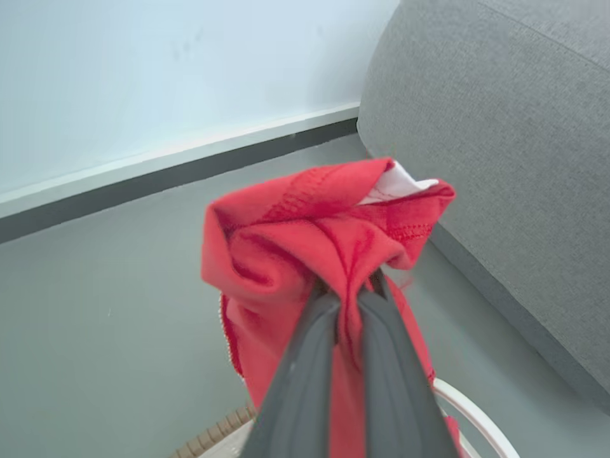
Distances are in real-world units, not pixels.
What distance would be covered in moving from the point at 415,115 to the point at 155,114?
32.6 centimetres

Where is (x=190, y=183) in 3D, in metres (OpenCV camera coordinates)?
(-0.176, -0.071, 0.511)

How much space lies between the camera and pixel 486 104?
0.892 feet

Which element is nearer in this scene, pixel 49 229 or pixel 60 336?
pixel 60 336

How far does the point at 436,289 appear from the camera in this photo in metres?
0.440

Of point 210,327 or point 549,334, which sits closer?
point 549,334

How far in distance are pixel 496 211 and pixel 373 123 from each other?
0.194 metres

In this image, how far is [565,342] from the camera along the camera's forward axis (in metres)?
0.269

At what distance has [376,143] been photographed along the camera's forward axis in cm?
40.5

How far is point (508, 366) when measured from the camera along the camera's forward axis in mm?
379

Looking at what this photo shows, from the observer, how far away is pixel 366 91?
397mm

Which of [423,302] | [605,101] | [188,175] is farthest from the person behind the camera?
[188,175]

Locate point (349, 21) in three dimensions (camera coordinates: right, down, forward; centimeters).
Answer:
(6.8, -31.1, 46.1)

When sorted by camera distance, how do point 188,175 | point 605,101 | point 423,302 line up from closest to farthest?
point 605,101 < point 423,302 < point 188,175

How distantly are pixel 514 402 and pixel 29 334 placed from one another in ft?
1.906

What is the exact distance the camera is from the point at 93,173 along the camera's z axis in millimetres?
422

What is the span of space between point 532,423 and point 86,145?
2.165ft

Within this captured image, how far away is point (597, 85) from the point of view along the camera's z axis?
0.698 ft

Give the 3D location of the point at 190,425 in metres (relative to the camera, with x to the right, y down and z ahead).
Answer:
(-0.118, 0.203, 0.320)

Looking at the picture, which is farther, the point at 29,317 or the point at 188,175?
the point at 188,175

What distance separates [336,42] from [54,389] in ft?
1.844

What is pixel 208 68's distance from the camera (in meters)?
0.413

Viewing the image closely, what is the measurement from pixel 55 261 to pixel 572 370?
0.609 m
